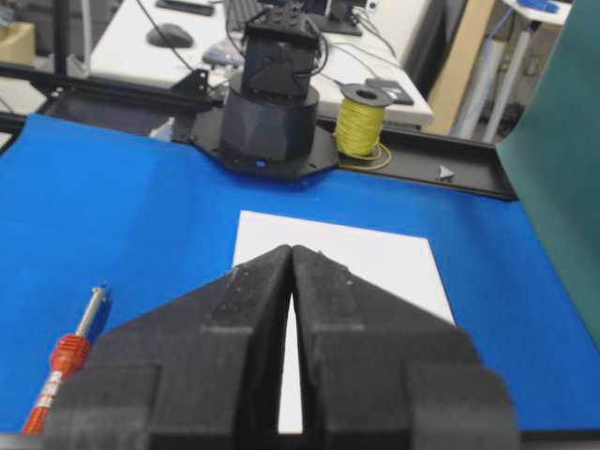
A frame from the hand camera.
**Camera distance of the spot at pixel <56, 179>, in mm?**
The depth is 686mm.

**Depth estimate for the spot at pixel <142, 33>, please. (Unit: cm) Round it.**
126cm or so.

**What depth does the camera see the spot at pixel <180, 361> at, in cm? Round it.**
The depth is 8cm.

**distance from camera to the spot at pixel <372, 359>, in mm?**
The depth is 79mm.

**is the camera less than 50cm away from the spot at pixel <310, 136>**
no

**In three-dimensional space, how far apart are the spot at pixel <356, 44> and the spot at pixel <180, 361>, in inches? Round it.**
I'd say 61in.

